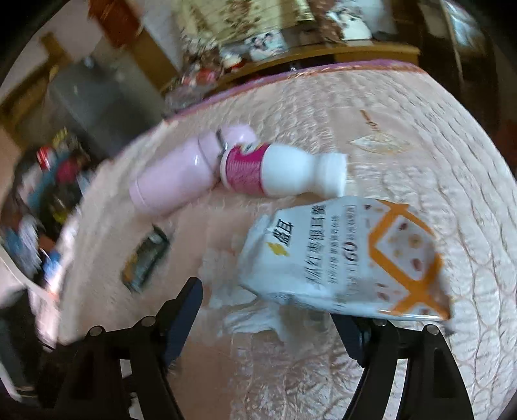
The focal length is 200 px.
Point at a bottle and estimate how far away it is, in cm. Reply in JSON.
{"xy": [271, 169], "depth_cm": 15.3}
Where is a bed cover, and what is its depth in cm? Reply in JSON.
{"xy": [254, 359], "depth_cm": 11.9}
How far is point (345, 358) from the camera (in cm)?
9.7
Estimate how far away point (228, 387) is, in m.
0.11
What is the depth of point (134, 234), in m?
0.28
